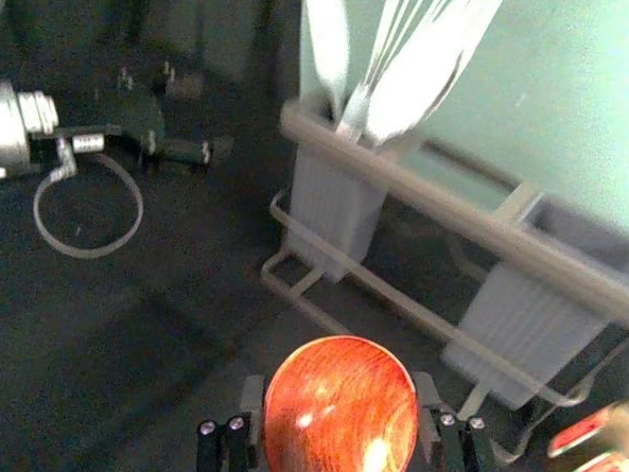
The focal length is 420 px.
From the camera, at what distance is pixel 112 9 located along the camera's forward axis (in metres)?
0.703

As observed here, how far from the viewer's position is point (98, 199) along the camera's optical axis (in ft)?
1.370

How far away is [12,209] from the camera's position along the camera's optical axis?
39.1cm

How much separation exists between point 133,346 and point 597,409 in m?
0.367

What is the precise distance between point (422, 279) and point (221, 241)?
199mm

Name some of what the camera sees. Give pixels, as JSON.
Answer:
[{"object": "bowl", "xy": [342, 411]}]

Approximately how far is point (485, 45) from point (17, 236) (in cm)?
71.4

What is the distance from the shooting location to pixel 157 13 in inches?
30.17

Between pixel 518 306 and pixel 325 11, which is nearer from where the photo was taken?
pixel 518 306

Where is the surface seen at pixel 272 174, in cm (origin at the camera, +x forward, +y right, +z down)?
(49.6, -5.0, -7.3)

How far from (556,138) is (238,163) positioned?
0.531m

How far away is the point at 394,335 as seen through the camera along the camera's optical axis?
0.353 m

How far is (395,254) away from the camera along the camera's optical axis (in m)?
0.429

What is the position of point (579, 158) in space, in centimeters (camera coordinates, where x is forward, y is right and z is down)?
(68.0, 43.2, -12.6)

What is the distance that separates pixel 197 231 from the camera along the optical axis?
1.333 ft

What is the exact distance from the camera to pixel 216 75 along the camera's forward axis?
0.681 metres

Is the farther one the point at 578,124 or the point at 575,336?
the point at 578,124

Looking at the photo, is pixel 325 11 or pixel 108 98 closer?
pixel 325 11
